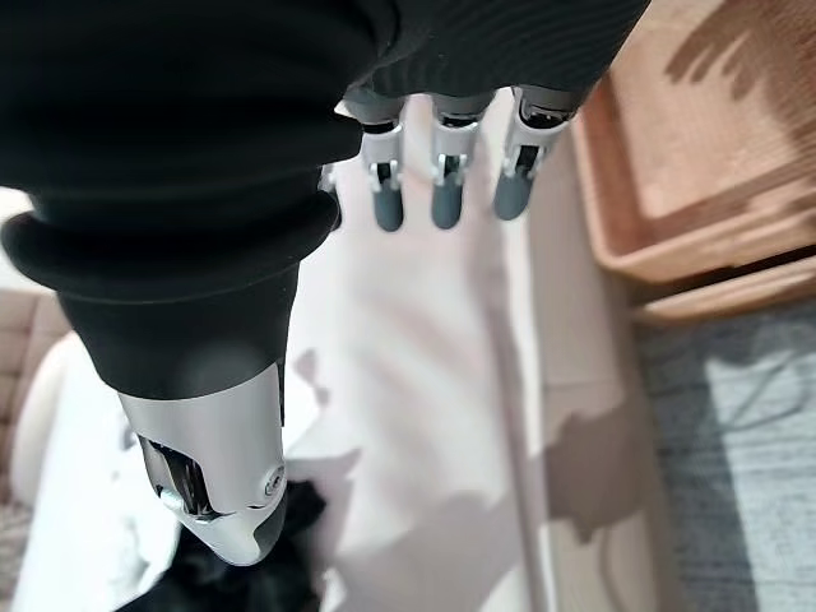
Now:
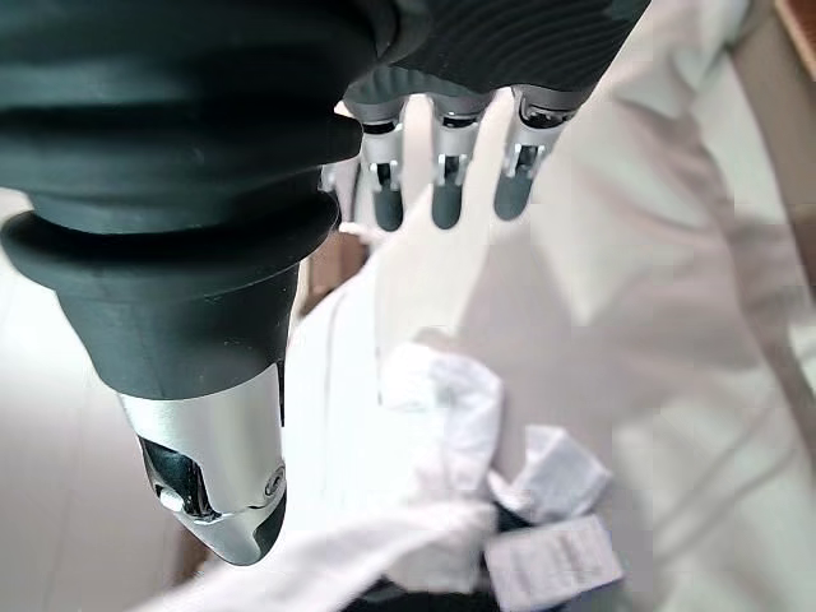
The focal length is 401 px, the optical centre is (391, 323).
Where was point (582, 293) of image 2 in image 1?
[349, 230]
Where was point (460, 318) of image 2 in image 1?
hidden
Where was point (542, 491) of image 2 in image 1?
hidden
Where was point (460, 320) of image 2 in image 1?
hidden
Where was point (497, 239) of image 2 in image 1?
hidden
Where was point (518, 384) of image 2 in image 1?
hidden
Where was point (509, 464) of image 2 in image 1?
hidden
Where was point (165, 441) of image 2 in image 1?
on the gripper
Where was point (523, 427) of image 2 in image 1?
hidden
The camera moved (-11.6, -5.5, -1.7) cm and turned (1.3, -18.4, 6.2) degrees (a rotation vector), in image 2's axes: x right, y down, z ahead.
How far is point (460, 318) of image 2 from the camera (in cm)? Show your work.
In image 1: hidden, so can't triangulate
Estimated depth ≈ 52.5 cm
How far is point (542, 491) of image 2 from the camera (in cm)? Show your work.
In image 1: hidden, so can't triangulate
Estimated depth ≈ 37.9 cm
